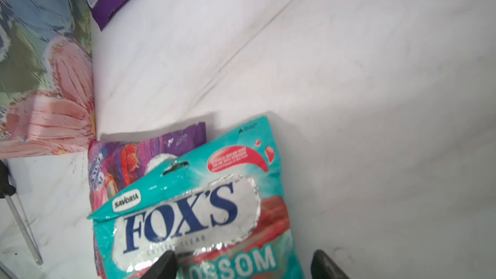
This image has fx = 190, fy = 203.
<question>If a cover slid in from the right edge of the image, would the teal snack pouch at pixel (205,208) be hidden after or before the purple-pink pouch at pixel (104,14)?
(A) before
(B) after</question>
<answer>(A) before</answer>
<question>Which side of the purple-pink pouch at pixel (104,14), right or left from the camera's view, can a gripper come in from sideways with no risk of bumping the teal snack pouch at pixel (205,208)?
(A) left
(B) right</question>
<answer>(A) left</answer>
